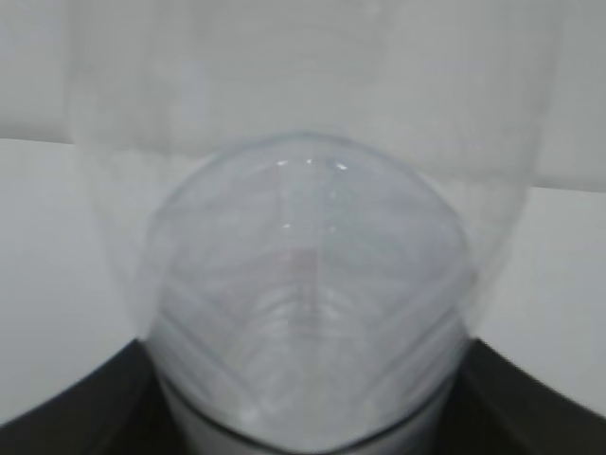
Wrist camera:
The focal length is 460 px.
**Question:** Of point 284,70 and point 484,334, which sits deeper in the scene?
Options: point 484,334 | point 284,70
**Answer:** point 284,70

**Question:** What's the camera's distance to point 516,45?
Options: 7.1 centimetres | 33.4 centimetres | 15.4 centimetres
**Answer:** 33.4 centimetres

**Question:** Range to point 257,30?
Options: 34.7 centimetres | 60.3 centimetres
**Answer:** 34.7 centimetres

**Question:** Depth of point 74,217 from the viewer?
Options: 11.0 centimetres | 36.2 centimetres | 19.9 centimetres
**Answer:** 36.2 centimetres

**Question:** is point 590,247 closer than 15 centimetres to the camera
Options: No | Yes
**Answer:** No

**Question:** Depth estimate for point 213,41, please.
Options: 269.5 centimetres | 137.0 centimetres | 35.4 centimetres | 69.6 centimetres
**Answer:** 35.4 centimetres

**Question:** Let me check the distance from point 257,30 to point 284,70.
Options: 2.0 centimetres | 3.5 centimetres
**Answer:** 3.5 centimetres

